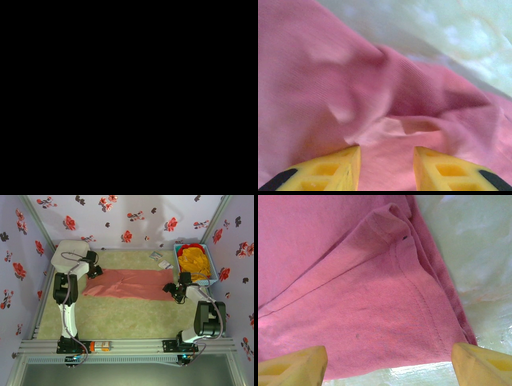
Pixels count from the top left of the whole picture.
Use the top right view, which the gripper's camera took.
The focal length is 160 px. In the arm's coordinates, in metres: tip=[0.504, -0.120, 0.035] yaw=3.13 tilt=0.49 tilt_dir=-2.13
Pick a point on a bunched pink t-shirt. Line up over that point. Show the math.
Bunched pink t-shirt: pixel (318, 79)
Spot straight below the gripper: (386, 143)
Error right in the picture ≈ -0.037 m
Error up in the picture ≈ 0.039 m
Picture right, in the arm's axes = (cos(yaw), sin(yaw)) = (cos(3.13), sin(3.13)) = (-1.000, 0.012)
Picture up, in the arm's axes = (-sin(yaw), cos(yaw)) = (-0.012, -1.000)
Move = error right × picture right + error up × picture up = -0.037 × (-1.000, 0.012) + 0.039 × (-0.012, -1.000) = (0.037, -0.039) m
Target = tip + move = (0.504, -0.120) + (0.037, -0.039) = (0.541, -0.159) m
Length of the move = √(0.037² + (-0.039)²) = 0.054 m
Lined up already (within 0.02 m)? 0.054 ≥ 0.02, so no
